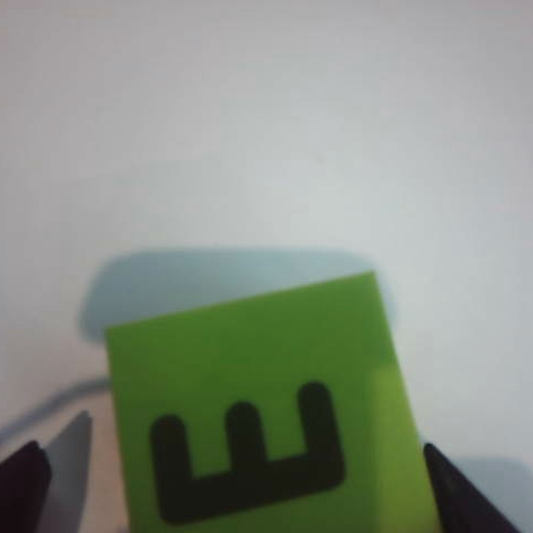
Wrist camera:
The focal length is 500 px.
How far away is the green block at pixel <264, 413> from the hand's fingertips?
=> 0.016 m
